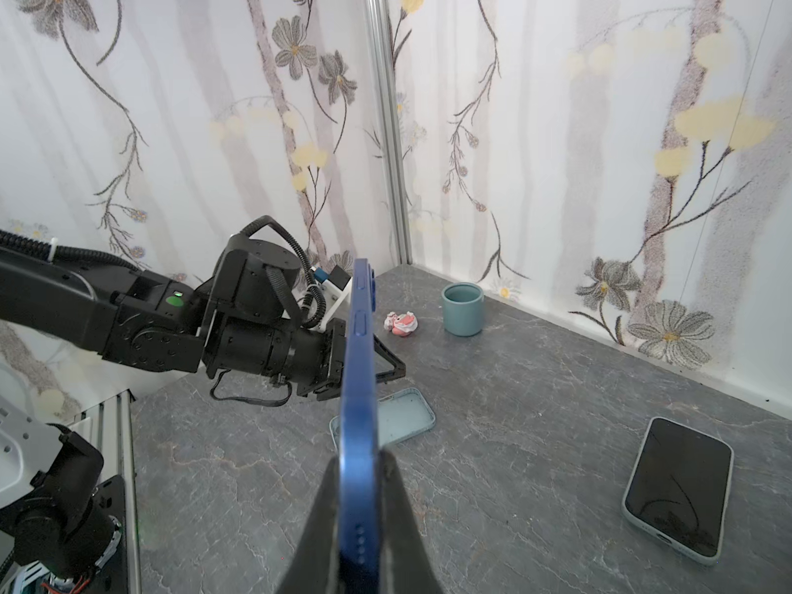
Under the convention that brightness falls off with distance from the lens in a depth image, which object shows up more dimly, the blue phone or the teal cup?

the teal cup

If the items were numbered upward starting from the bottom of the picture, which of the teal cup or the blue phone gets the larger number?

the teal cup

Suppose the teal cup were placed in the blue phone's spot. Would it appear smaller in the camera image than it does now?

no

